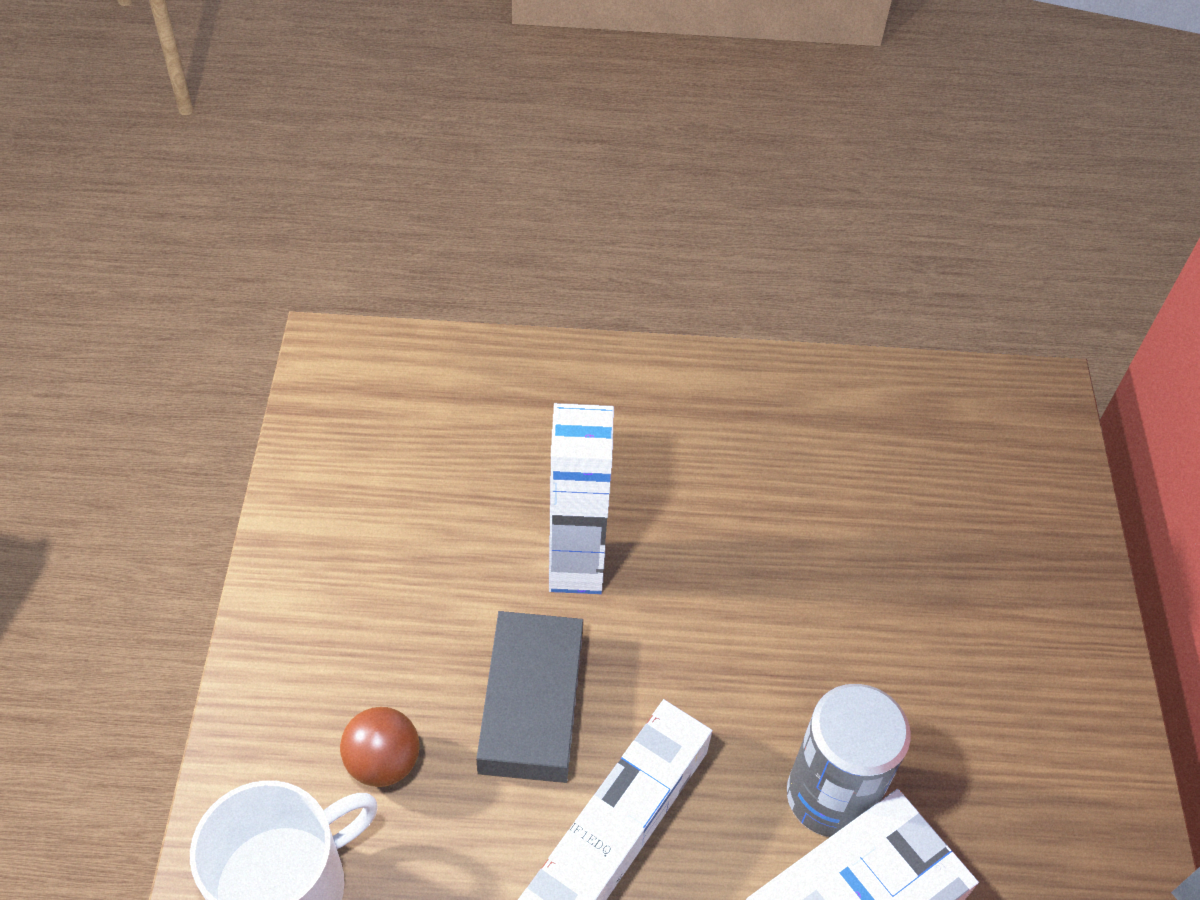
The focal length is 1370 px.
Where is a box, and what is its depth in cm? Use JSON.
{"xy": [530, 697], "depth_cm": 101.9}
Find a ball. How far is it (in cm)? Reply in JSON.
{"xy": [379, 746], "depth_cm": 96.5}
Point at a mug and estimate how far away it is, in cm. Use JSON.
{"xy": [274, 844], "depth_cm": 97.2}
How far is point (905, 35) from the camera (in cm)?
288.1
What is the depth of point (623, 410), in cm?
121.8
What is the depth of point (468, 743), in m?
1.027
